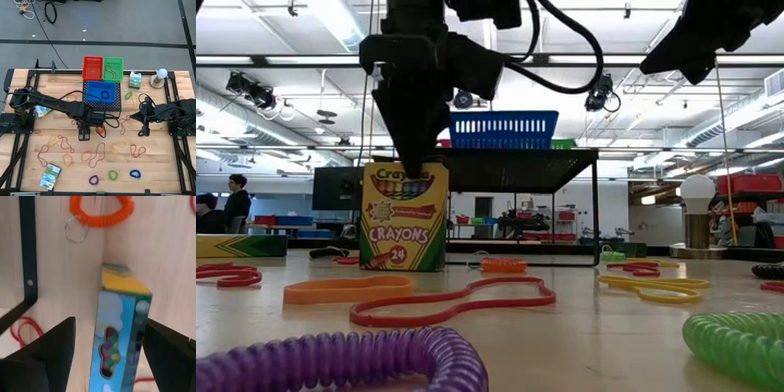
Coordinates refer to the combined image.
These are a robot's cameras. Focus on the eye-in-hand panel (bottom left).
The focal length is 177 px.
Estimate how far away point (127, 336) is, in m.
0.092
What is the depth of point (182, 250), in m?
0.173
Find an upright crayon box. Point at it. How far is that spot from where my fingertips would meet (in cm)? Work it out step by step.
Where the fingertips would meet: pixel (109, 326), depth ≈ 11.0 cm
Upright crayon box: pixel (118, 332), depth ≈ 9.1 cm
Forward = object depth - fingertip depth = 9.1 - 11.0 = -1.9 cm
Right of the fingertips ≈ 0.3 cm
Down from the fingertips ≈ 0.0 cm
Distance = √(forward² + right² + down²) = √((-1.9)² + 0.3² + 0.0²) = 1.9 cm
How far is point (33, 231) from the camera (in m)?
0.175
